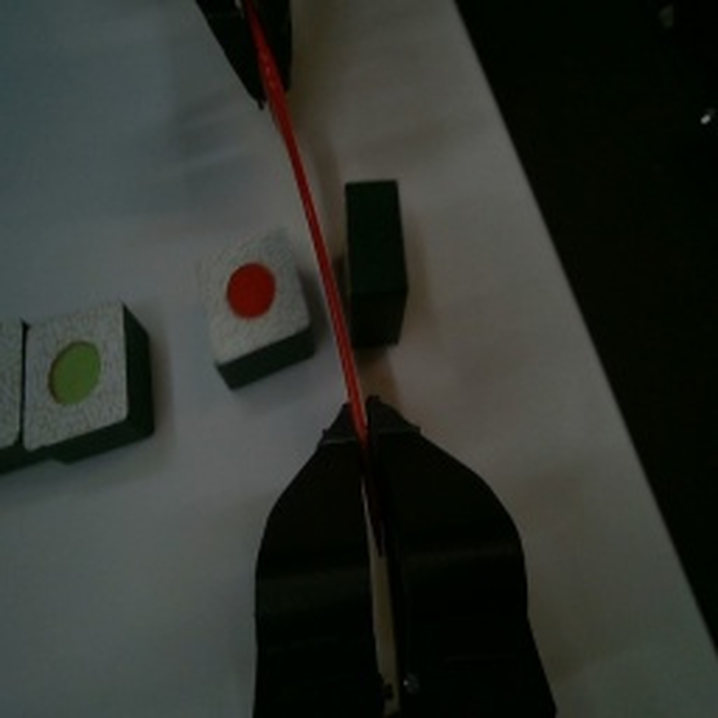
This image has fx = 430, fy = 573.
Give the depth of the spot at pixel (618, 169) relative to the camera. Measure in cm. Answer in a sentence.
The distance from the camera to the spot at pixel (618, 169) is 20.3 centimetres.
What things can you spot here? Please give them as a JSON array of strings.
["black gripper jaws", "thin red strand", "block with a red dot on its white top", "block with a green dot on its white top", "partly visible block at the left edge", "plain dark block", "pale surface"]
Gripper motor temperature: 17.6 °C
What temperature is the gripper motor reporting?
17.6 °C
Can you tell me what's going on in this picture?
A black gripper holds a thin red strand over a pale surface where several dark-sided blocks sit, some with white tops and coloured dots.
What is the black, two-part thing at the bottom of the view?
The gripper's jaws
